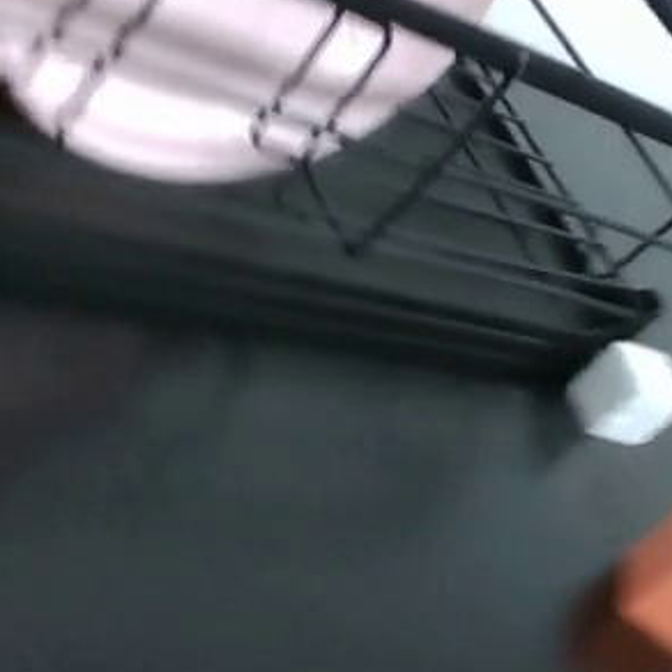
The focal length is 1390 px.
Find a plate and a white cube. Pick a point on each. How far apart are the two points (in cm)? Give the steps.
Plate: at (146, 51), depth ≈ 46.8 cm
White cube: at (627, 392), depth ≈ 60.3 cm
Gap across the image ≈ 20.4 cm
Depth gap = 60.3 − 46.8 = 13.5 cm
Distance = √(gap across the image² + depth gap²) = √(20.4² + 13.5²) = 24.5 cm
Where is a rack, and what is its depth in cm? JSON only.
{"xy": [438, 240], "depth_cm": 60.8}
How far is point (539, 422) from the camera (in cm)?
58.4
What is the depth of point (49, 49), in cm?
43.8
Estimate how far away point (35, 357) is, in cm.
40.0
